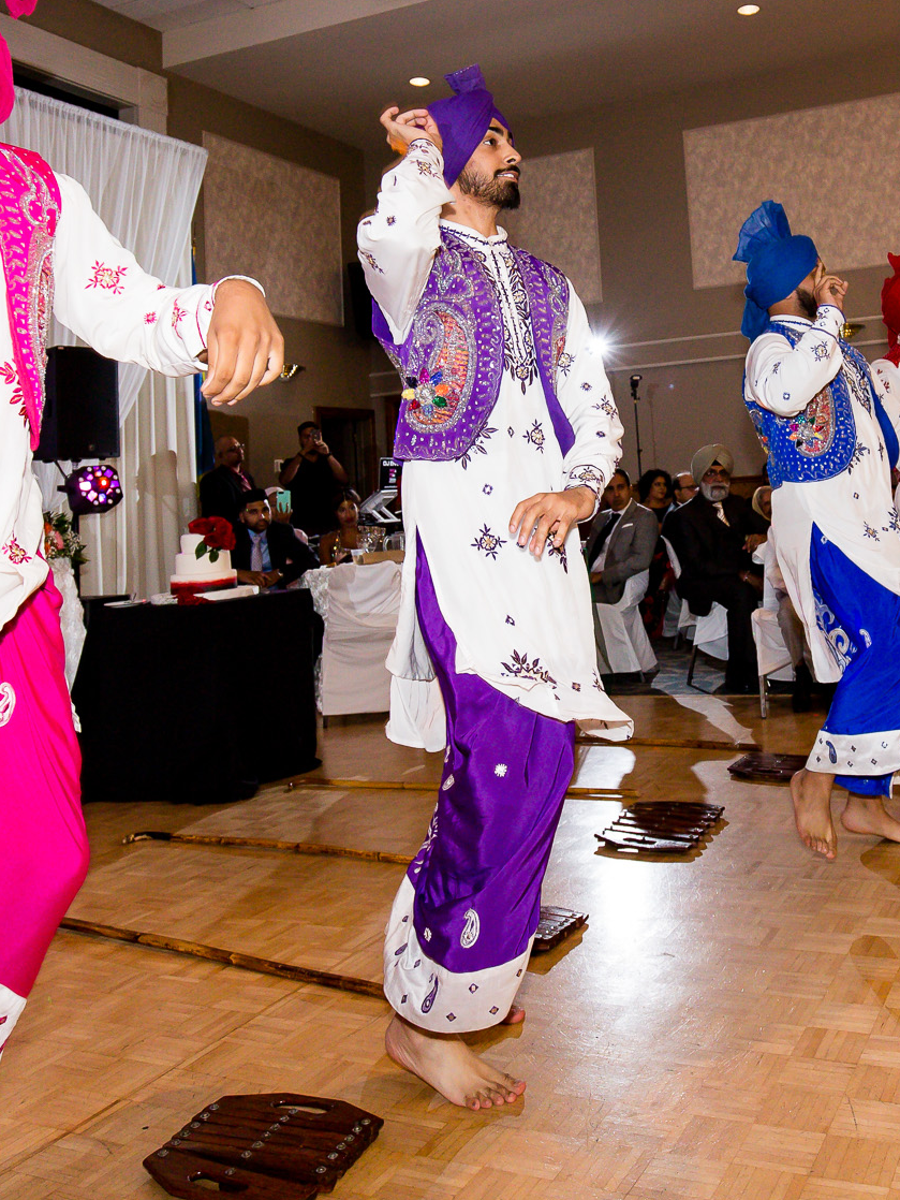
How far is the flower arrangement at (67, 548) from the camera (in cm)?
597.3
